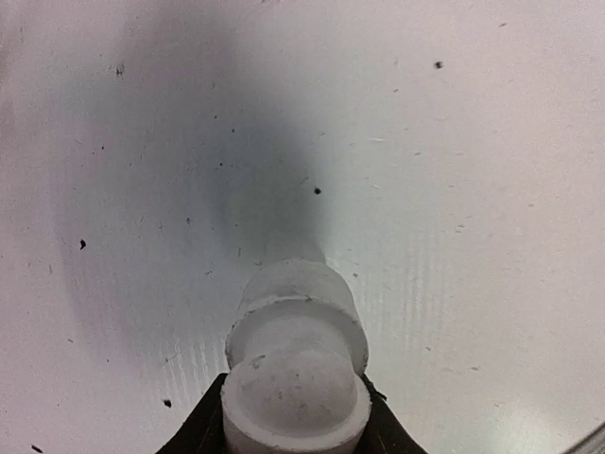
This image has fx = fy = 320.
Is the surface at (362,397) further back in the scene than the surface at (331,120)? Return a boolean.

False

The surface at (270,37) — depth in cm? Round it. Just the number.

11

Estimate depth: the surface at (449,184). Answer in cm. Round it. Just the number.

13

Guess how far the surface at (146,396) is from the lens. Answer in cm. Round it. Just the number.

12

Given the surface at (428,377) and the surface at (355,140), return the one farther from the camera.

surface at (428,377)

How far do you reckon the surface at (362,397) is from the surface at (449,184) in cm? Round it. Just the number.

10

